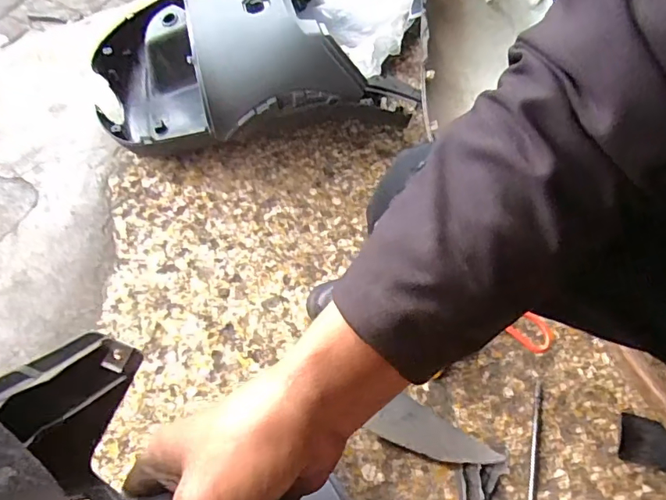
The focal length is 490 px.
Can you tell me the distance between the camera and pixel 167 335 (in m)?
0.81

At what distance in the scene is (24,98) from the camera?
116.0 cm

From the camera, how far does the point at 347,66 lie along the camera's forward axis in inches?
33.14

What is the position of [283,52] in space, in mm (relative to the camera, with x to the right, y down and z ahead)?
(-80, -324, 826)

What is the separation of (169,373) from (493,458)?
50.0 cm

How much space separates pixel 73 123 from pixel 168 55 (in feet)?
0.82

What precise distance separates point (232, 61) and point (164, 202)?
28.2 centimetres

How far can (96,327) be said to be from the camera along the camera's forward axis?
819 mm

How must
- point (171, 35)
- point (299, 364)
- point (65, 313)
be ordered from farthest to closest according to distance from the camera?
point (171, 35) → point (65, 313) → point (299, 364)

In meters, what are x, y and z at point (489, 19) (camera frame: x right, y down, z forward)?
(0.321, -0.470, 0.995)

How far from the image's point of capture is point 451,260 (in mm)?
243

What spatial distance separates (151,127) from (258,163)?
8.44 inches

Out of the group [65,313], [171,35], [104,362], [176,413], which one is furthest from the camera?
[171,35]

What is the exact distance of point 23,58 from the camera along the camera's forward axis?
1.30 m

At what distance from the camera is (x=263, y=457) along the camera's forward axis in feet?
0.73

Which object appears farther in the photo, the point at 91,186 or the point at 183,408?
the point at 91,186

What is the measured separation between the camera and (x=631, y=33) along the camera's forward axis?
7.82 inches

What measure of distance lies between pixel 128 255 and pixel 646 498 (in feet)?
2.92

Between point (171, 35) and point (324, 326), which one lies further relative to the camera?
point (171, 35)

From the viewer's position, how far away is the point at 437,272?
0.792 ft

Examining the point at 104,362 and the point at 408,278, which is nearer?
the point at 408,278

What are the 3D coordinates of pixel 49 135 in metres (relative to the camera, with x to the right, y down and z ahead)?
(-0.570, -0.231, 1.044)

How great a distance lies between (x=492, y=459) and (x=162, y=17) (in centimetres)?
94.5
